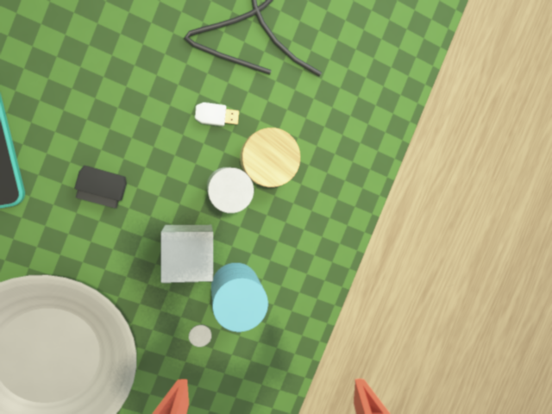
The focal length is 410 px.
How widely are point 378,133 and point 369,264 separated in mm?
787

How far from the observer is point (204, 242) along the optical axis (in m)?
0.343

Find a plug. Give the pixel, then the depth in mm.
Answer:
(100, 186), 353 mm

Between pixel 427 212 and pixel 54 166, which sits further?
pixel 427 212

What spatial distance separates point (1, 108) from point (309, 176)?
269mm

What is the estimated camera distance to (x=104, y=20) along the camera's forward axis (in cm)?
35.1

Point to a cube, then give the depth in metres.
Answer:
[186,254], 0.341 metres

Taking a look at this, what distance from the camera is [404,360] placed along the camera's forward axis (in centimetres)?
118.9

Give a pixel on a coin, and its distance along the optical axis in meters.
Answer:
[200, 335], 0.390 meters

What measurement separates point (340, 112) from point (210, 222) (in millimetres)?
162

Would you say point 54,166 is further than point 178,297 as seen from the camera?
No

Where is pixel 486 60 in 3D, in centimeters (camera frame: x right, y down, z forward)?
(58.4, -40.7, 114.5)

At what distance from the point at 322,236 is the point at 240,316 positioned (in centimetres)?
11.7

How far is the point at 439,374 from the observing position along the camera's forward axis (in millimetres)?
1215

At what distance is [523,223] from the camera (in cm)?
121.7

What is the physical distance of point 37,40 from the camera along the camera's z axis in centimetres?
34.3

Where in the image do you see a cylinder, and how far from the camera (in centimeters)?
(229, 190), 31.7 centimeters

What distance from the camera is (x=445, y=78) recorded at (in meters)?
1.128

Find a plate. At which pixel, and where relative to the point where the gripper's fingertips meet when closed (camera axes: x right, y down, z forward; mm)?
(62, 348), offset (-188, 50, 197)

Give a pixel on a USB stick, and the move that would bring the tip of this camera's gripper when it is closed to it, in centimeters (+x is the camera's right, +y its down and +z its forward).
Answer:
(216, 115), offset (-5.2, -15.8, 19.8)

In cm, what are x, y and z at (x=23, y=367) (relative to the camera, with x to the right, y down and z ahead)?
(-22.2, 14.2, 36.2)

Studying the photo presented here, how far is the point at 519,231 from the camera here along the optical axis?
121.7cm
